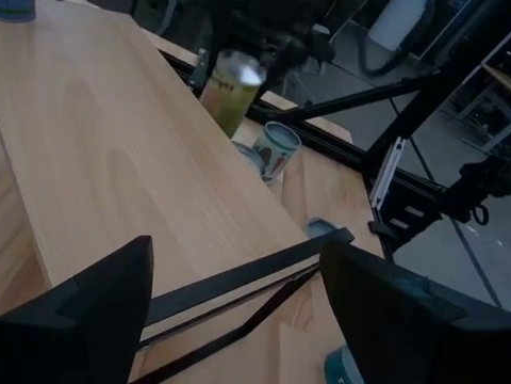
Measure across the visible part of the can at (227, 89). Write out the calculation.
Physical size ~ 5.6 cm
Opposite edges: (208, 79), (250, 102)
Size in the image = sqrt((250 - 208)**2 + (102 - 79)**2) = 48 px
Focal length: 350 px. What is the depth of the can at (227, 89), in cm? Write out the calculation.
Distance = focal length * physical size / size in the image = 350 * 5.6 / 48 = 40.8 cm
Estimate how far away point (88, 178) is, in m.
0.226
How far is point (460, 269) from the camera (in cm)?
240.4
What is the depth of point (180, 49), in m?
0.819
